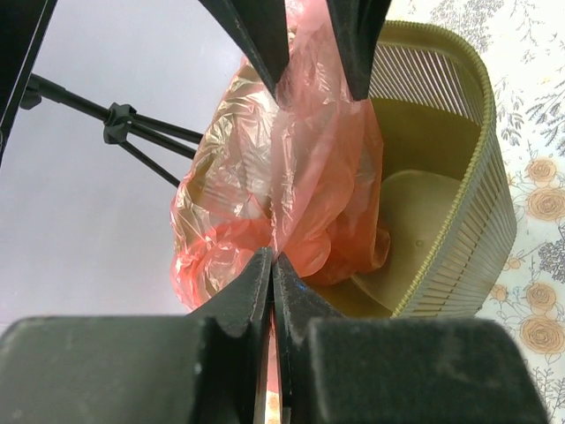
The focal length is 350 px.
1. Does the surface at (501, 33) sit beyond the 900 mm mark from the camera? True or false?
false
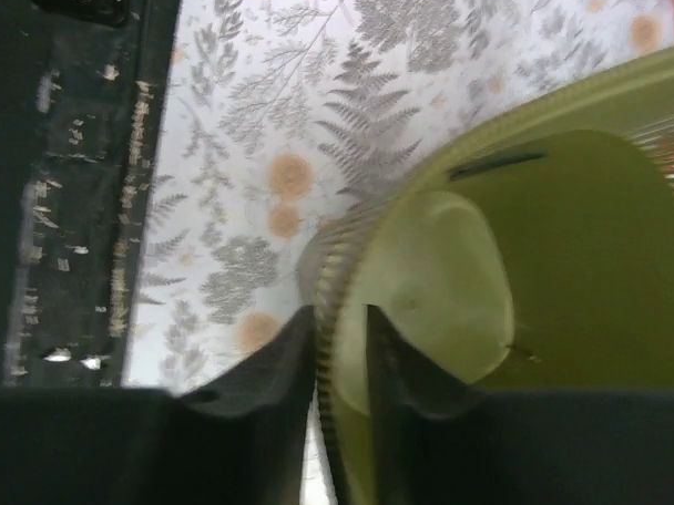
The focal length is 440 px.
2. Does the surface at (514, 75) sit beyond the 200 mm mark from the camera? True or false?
true
